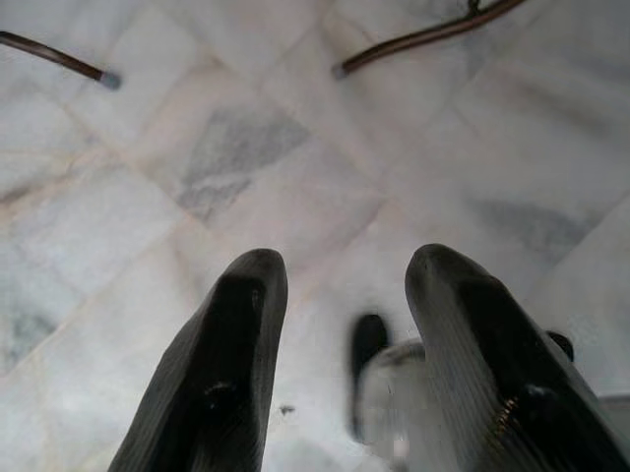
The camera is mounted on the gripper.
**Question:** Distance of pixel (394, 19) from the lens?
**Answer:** From the lens, pixel (394, 19) is about 78.1 cm away.

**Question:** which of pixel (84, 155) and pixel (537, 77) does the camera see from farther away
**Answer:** Of the pair pixel (84, 155) and pixel (537, 77), the one farther out is pixel (537, 77).

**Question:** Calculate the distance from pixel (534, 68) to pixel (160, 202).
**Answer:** distance from pixel (534, 68) to pixel (160, 202) is roughly 82.2 cm

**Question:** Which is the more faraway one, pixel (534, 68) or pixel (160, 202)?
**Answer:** Between pixel (534, 68) and pixel (160, 202), the object deeper in the scene is pixel (534, 68).

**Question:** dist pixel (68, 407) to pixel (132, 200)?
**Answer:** Going straight from pixel (68, 407) to pixel (132, 200) covers 37.1 cm.

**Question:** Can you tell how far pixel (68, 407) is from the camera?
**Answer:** The depth of pixel (68, 407) is 67.7 cm.

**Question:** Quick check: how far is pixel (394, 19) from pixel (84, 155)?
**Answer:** The estimated distance from pixel (84, 155) to pixel (394, 19) is 64.7 cm.

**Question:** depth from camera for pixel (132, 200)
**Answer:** From where the picture was taken, pixel (132, 200) is about 70.9 cm away.

